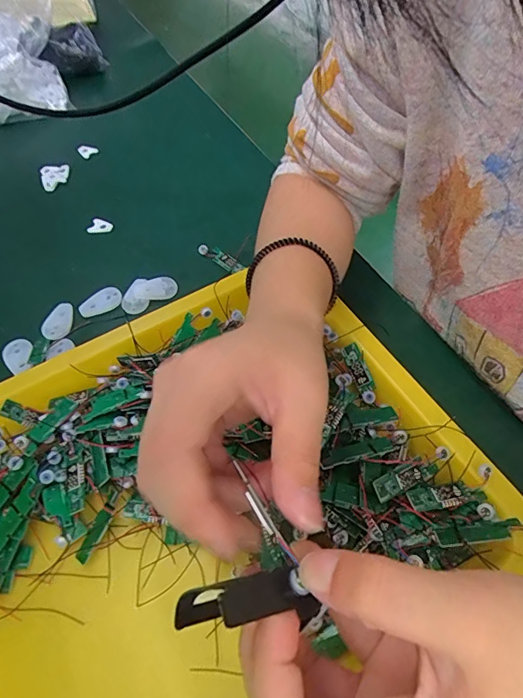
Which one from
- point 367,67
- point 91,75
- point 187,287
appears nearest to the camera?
point 367,67

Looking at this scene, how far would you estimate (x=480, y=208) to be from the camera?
234mm

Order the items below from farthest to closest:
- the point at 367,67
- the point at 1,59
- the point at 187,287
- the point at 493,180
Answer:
the point at 1,59, the point at 187,287, the point at 367,67, the point at 493,180

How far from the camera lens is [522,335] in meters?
0.249

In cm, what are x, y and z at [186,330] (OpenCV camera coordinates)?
(-5.4, -1.3, 32.1)

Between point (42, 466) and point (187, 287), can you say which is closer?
point (42, 466)

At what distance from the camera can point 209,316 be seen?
324mm

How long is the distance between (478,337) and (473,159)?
10.6 cm

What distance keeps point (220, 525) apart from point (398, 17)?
0.245m

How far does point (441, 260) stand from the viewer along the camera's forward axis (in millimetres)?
288

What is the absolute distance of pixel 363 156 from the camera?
287 mm

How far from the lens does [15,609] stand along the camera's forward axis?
250 mm

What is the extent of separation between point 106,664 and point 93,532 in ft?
0.219

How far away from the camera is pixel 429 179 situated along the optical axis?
27.8 centimetres

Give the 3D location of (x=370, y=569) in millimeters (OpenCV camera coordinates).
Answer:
(31, 63, 127)

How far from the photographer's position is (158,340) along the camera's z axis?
1.060 ft

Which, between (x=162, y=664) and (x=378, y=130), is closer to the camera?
(x=162, y=664)

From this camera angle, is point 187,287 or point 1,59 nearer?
point 187,287

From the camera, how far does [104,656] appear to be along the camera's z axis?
9.34 inches

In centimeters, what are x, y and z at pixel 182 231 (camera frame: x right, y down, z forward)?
(-7.8, -11.6, 44.0)

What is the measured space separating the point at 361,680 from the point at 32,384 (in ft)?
0.842

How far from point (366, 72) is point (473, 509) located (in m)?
0.248

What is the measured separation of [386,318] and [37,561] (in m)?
0.293
